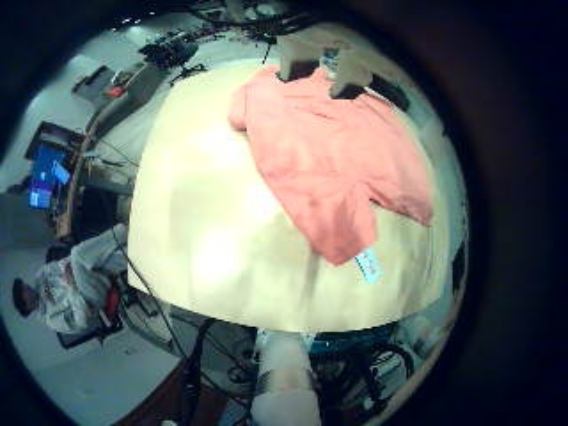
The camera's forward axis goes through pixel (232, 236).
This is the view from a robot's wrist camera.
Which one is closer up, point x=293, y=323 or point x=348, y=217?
point x=348, y=217
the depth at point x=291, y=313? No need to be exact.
approximately 0.21 m
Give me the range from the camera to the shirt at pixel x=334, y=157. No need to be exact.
approximately 0.17 m
